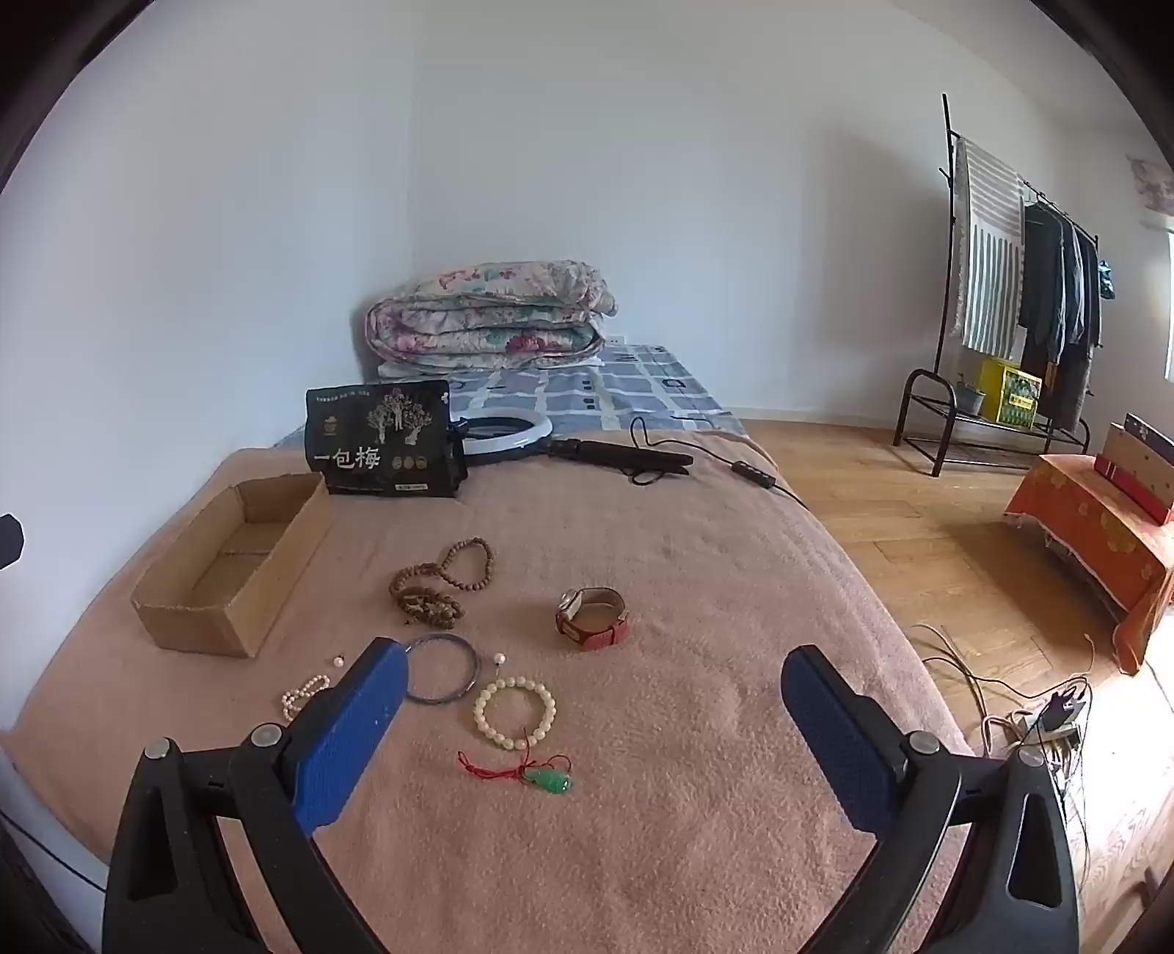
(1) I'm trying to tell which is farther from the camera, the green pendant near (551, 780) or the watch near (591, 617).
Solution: the watch
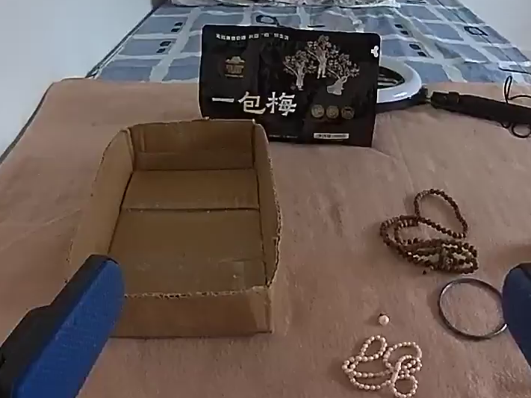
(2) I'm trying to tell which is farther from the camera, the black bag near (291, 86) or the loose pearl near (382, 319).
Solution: the black bag
